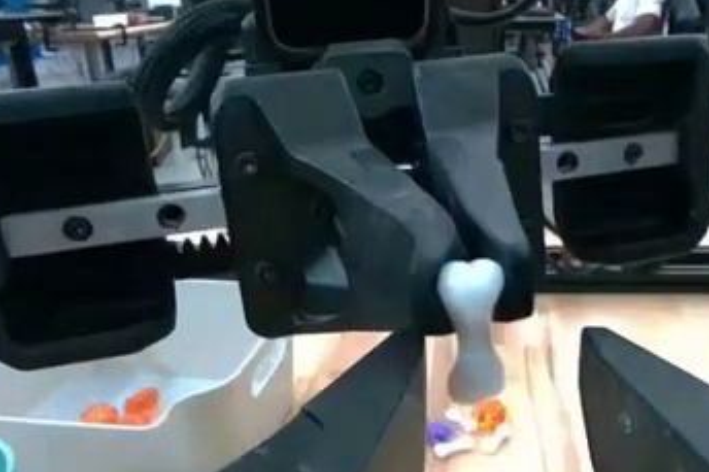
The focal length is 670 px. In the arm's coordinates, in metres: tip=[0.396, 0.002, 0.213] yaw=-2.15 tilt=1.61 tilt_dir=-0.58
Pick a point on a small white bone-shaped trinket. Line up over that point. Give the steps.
Small white bone-shaped trinket: at (475, 326)
Where the gripper would land: (506, 355)
Offset right in the image ≈ -0.006 m
Offset up in the image ≈ -0.011 m (measured in the arm's xy plane; from this camera angle, the point appears above the landing spot)
Image right, in the arm's axes = (cos(yaw), sin(yaw)) = (cos(-2.15), sin(-2.15)) = (-0.547, -0.837)
Image up, in the arm's axes = (-sin(yaw), cos(yaw)) = (0.837, -0.547)
Move = offset right × image right + offset up × image up = -0.006 × (-0.547, -0.837) + (-0.011) × (0.837, -0.547) = (-0.006, 0.011) m
Goal = tip + move = (0.396, 0.002) + (-0.006, 0.011) = (0.390, 0.013) m
Length of the move = √((-0.006)² + 0.011²) = 0.013 m
Lined up before moving (within 0.02 m)? 0.013 < 0.02, so yes
